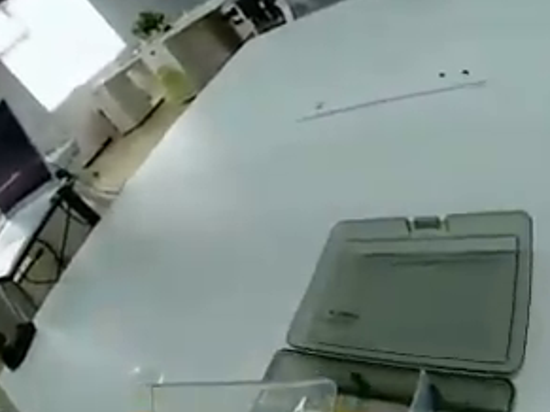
The spot at <273, 229> appears at a camera distance of 45 centimetres.
The distance between the lens and the spot at <161, 274> is 51 centimetres.
The distance between the lens and the spot at <159, 282> is 50 centimetres.
The camera sees the spot at <288, 53> at a depth of 91 centimetres.
In the depth comparison of the spot at <290, 210> and the spot at <380, 99>, the closer one is the spot at <290, 210>.
From where the picture was taken, the spot at <256, 240> is about 45 centimetres away.
